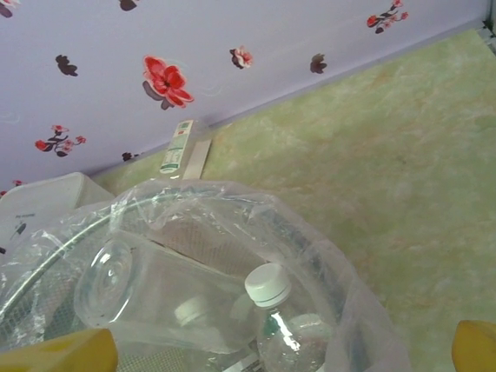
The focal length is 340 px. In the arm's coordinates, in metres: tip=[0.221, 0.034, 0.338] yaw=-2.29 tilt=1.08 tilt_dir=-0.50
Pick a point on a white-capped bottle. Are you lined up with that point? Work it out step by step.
White-capped bottle: pixel (293, 334)
Spot straight below the gripper: (335, 370)
Offset right in the image ~ -0.057 m
Offset up in the image ~ 0.045 m
Image right, in the arm's axes = (cos(yaw), sin(yaw)) = (cos(-2.29), sin(-2.29)) = (-0.659, -0.752)
Image up, in the arm's axes = (-sin(yaw), cos(yaw)) = (0.752, -0.659)
Move = offset right * image right + offset up * image up = -0.057 * (-0.659, -0.752) + 0.045 * (0.752, -0.659) = (0.071, 0.013) m
New position = tip + move = (0.221, 0.034) + (0.071, 0.013) = (0.292, 0.047) m
Length of the move = sqrt(0.071**2 + 0.013**2) = 0.072 m
Lined up (within 0.02 m)? 0.072 >= 0.02, so no
